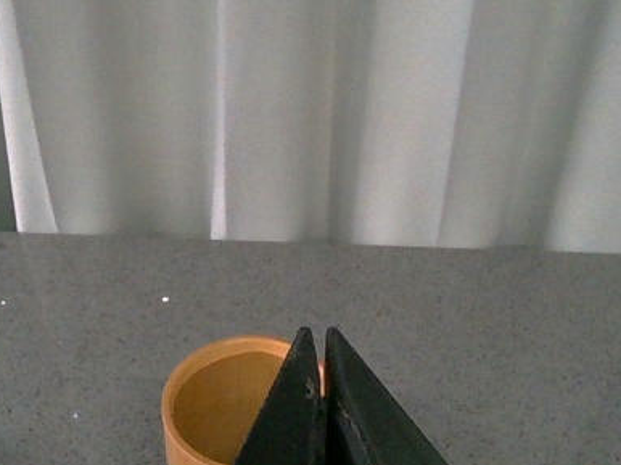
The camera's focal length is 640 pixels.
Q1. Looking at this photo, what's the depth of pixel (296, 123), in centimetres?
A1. 59.1 cm

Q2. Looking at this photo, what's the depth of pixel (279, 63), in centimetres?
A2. 55.3 cm

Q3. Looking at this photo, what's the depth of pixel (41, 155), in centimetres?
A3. 58.7 cm

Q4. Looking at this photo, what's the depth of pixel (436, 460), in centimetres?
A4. 7.4 cm

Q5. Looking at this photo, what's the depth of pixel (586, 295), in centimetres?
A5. 60.9 cm

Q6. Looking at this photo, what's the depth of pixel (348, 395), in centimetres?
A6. 8.3 cm

